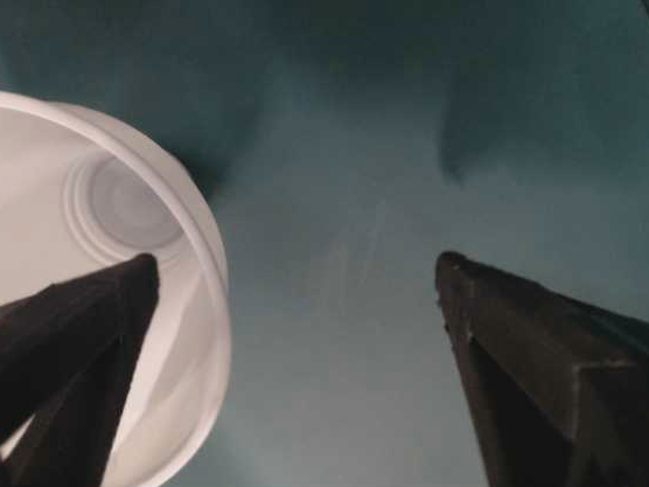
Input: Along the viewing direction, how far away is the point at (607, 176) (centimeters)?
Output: About 18.8 centimeters
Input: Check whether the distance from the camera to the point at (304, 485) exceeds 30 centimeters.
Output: No
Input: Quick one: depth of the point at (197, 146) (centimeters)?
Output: About 19.3 centimeters
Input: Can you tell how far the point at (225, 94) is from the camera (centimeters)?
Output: About 18.8 centimeters
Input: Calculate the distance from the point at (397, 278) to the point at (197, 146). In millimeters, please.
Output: About 64 millimeters
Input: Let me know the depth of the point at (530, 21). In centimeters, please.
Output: About 17.8 centimeters
